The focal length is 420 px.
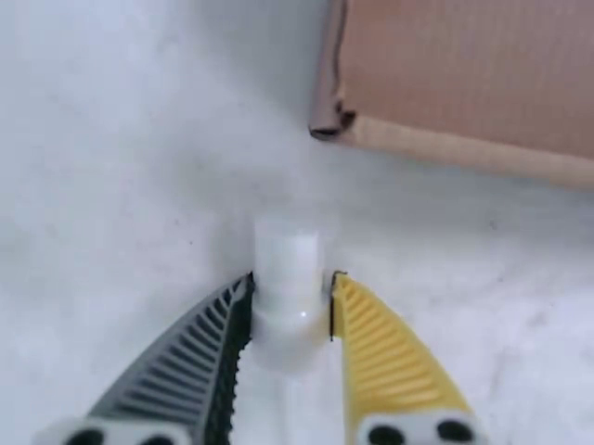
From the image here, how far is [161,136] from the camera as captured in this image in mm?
133

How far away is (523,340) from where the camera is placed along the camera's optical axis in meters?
0.146

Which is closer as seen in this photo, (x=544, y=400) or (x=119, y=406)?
(x=119, y=406)

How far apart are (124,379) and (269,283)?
0.145 feet

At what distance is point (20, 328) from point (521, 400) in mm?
171

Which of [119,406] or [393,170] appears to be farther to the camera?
[393,170]

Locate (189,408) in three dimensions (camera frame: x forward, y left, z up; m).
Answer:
(0.081, 0.021, -0.036)

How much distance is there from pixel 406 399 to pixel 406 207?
0.221 feet

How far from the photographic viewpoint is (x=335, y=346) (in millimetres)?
143

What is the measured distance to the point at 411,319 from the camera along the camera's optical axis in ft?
0.472

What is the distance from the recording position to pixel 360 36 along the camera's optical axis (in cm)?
12.5

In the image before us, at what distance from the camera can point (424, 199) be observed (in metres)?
0.137

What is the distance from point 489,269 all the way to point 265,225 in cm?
7.8

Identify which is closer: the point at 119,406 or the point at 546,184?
the point at 119,406

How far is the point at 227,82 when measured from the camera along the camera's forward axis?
5.15 inches

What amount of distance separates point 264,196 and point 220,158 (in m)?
0.018

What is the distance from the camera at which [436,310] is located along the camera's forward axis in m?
0.143

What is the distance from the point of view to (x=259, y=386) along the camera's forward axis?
0.465 ft

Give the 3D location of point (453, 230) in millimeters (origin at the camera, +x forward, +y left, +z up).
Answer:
(139, -51, -3)

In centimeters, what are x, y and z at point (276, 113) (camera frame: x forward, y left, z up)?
(13.3, 0.7, 3.4)

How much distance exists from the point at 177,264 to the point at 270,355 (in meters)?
0.044
